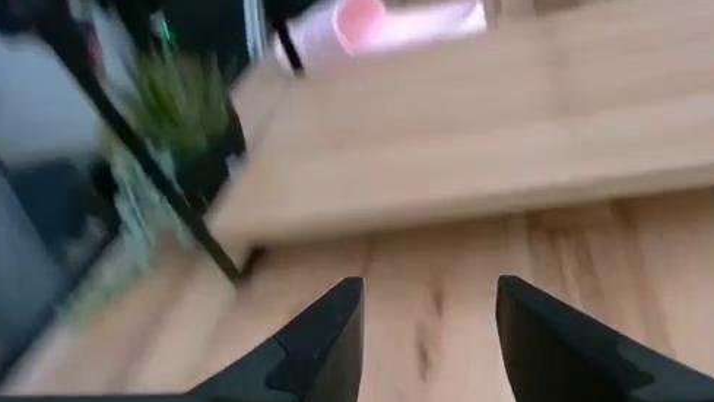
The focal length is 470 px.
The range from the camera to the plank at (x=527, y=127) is 25 cm.
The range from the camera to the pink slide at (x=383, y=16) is 50 cm.
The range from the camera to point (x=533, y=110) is 26 cm.
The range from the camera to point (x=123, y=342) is 30 cm.
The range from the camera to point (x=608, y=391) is 6 cm.
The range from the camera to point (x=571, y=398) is 7 cm.
